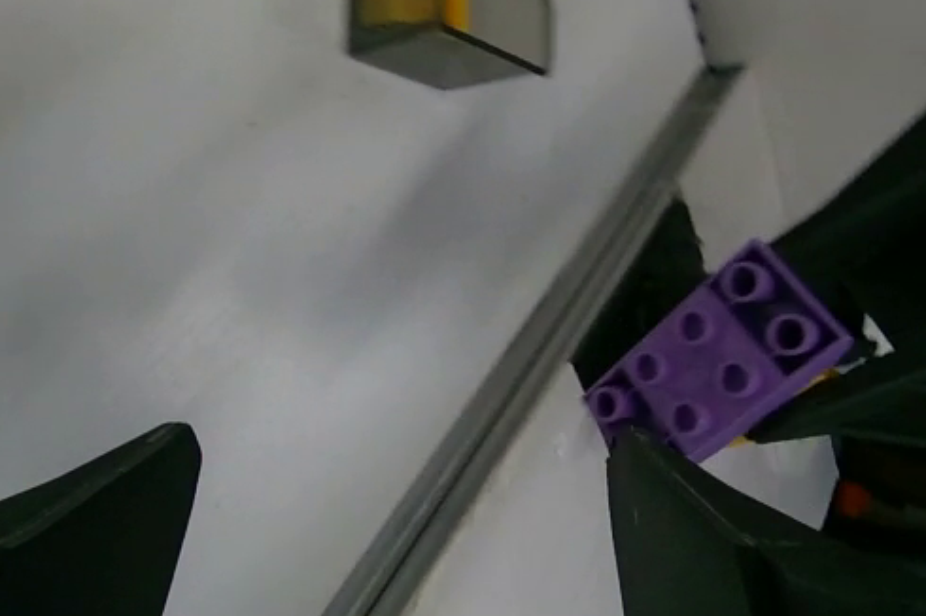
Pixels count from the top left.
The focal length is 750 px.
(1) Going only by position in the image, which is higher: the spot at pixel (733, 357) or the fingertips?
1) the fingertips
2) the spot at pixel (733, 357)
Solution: 2) the spot at pixel (733, 357)
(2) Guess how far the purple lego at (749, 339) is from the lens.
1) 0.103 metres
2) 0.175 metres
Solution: 2) 0.175 metres
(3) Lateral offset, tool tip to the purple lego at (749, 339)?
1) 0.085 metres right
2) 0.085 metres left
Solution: 1) 0.085 metres right
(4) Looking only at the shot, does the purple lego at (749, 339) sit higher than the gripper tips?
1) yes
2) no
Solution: 1) yes
